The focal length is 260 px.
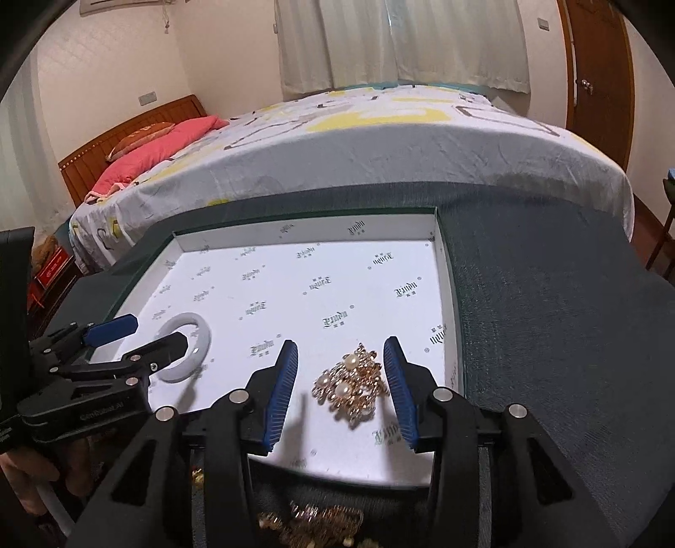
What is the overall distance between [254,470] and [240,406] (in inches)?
3.48

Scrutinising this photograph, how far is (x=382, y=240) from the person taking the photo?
0.244 meters

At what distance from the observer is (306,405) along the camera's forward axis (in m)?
0.146

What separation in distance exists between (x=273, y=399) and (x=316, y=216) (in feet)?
0.638

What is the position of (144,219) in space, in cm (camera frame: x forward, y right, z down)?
(56.2, -55.8, -17.9)

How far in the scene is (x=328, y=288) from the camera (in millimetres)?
213

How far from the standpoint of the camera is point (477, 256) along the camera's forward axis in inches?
8.56

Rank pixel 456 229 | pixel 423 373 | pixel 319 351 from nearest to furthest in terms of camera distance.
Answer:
pixel 423 373 → pixel 319 351 → pixel 456 229

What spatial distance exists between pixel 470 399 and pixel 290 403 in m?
0.111

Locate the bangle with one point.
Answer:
(190, 352)

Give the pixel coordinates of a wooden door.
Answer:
(599, 76)

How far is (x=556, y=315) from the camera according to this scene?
0.502ft

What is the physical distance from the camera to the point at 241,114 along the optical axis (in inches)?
64.33

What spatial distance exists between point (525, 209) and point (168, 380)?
1.437ft

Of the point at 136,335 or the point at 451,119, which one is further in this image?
the point at 451,119

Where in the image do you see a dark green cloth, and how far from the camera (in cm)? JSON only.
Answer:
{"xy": [549, 304], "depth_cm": 16.2}

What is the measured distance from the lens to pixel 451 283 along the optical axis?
157mm

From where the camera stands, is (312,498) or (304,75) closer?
(312,498)

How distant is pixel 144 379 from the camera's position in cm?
10.0

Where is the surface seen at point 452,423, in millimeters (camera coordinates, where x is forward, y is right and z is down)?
(63, 33, 42)
